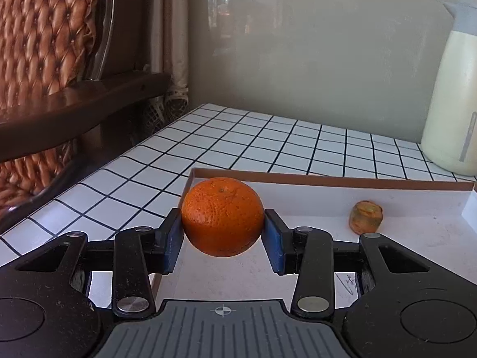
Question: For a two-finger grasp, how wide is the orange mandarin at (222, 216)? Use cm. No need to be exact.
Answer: roughly 4 centimeters

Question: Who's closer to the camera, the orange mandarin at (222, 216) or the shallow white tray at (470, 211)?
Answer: the orange mandarin

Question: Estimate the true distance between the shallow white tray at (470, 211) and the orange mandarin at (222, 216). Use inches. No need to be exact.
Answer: roughly 13 inches

